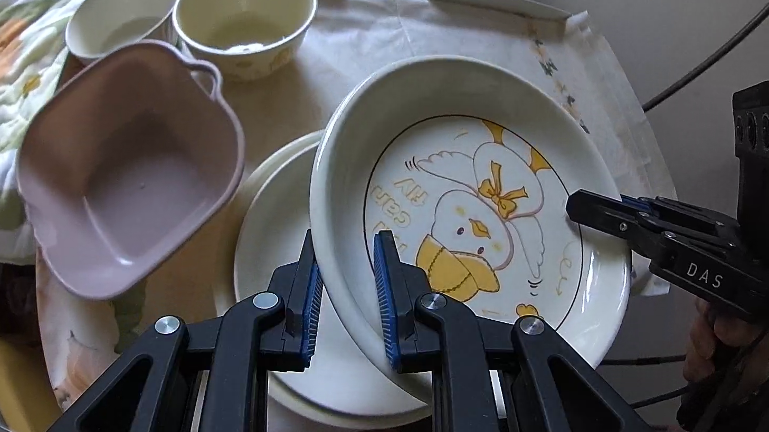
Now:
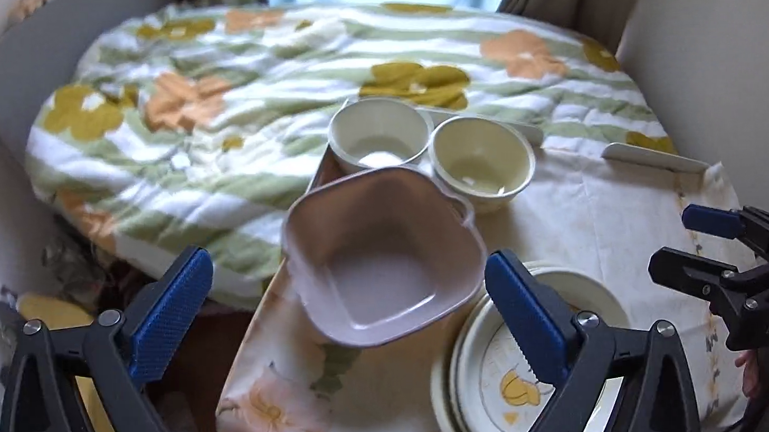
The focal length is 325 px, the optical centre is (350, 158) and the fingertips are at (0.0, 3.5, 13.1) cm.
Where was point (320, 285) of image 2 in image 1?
[78, 223]
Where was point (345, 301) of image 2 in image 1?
[110, 233]
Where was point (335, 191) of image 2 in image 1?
[67, 98]
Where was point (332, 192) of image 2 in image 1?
[63, 101]
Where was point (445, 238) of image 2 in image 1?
[199, 119]
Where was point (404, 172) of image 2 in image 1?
[140, 49]
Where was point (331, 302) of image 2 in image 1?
[95, 239]
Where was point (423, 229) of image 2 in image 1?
[176, 114]
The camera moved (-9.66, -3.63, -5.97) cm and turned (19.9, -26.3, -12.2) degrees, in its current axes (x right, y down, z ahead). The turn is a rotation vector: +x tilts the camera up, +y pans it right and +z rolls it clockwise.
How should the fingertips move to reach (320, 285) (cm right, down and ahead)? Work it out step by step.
In image 1: (78, 223)
Lens distortion: too large to triangulate
Depth ≈ 30.0 cm
Right of the camera ≈ -3.0 cm
Down from the camera ≈ 12.5 cm
Offset = (right, down, depth) − fingertips = (-3.0, 12.5, 30.0) − (0.0, 3.5, 13.1) = (-3.0, 9.0, 16.9) cm
Would closing now pinch that exact spot? no
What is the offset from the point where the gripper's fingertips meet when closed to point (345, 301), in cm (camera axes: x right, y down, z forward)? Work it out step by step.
In image 1: (110, 233)
Lens distortion: too large to triangulate
Depth ≈ 30.2 cm
Right of the camera ≈ -0.5 cm
Down from the camera ≈ 14.3 cm
Offset = (right, down, depth) − fingertips = (-0.5, 14.3, 30.2) − (0.0, 3.5, 13.1) = (-0.5, 10.8, 17.1) cm
Would closing now pinch that exact spot? no
